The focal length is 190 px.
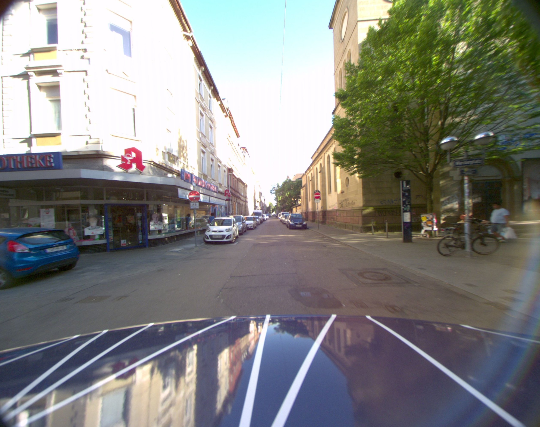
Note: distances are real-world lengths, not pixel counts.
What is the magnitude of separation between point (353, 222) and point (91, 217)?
1504 cm

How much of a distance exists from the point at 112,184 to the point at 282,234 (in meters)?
9.86

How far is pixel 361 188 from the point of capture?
12910 millimetres

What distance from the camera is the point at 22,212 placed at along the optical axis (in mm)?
8627

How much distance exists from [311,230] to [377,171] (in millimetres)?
7719

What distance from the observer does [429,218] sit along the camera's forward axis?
9.92 meters

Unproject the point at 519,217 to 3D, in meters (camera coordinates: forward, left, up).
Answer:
(11.70, -14.95, -0.25)

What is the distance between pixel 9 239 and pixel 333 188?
20.7 meters

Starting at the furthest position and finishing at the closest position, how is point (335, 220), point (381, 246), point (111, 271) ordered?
1. point (335, 220)
2. point (381, 246)
3. point (111, 271)

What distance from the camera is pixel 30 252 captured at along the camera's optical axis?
4.91 m

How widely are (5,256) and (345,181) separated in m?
17.1

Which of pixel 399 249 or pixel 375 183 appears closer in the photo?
pixel 399 249

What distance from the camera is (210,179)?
18.9 m

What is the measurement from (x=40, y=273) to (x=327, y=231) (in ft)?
47.2

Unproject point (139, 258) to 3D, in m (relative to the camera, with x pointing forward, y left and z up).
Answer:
(8.08, 5.47, -1.87)

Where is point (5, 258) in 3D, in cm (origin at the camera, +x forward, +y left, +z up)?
(467, 642, -109)

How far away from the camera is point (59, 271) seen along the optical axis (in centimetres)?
544

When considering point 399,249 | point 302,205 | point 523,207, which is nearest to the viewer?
point 399,249

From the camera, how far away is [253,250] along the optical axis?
8.98 meters

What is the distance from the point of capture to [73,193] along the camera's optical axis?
9.33 meters

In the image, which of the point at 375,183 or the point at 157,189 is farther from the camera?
the point at 375,183

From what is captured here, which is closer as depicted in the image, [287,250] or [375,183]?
[287,250]

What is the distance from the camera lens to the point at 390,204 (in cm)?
1287
